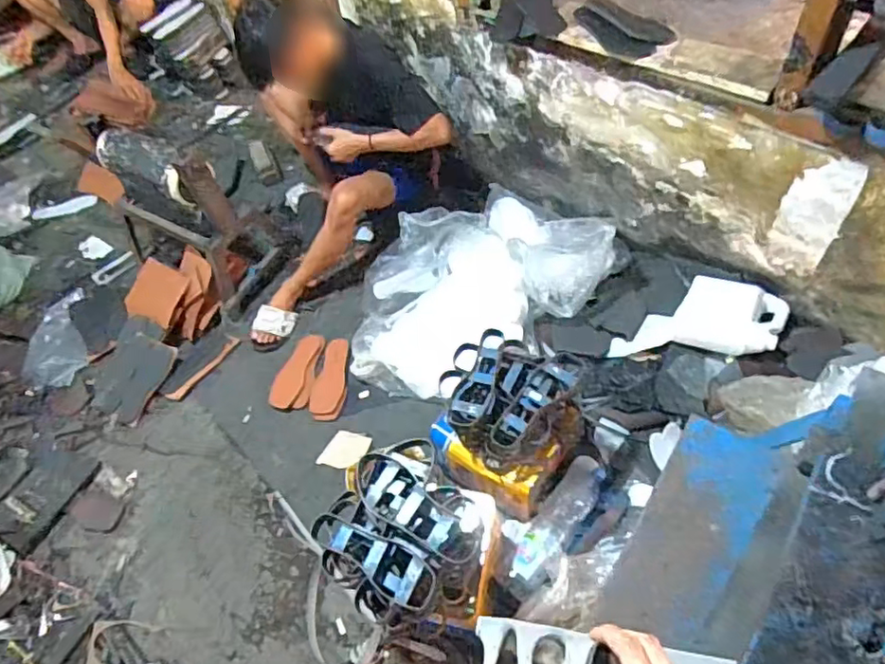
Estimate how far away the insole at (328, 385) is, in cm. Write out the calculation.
Opposite edges: (344, 339), (320, 420)
Physical span ≈ 24.0 cm
Span in the image = sqrt((344 - 320)^2 + (420 - 339)^2) = 84 px
Focal length ≈ 610 px
Depth = focal length * physical span / span in the image = 610 * 24.0 / 84 = 174.3 cm
